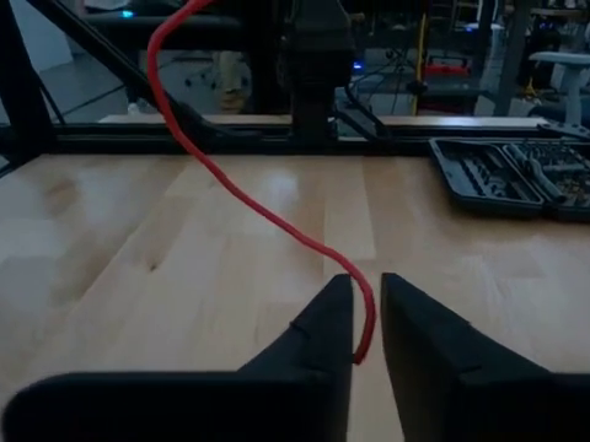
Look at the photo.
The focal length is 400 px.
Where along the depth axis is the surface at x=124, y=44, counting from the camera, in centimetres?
87.5 centimetres.
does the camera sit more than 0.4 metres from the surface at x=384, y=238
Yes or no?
No.
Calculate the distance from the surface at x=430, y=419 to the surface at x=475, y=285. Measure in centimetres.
24.4 centimetres.
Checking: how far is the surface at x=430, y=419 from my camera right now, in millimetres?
67 millimetres.
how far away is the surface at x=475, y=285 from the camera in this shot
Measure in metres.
0.285 metres.
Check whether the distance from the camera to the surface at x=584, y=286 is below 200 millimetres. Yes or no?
No.
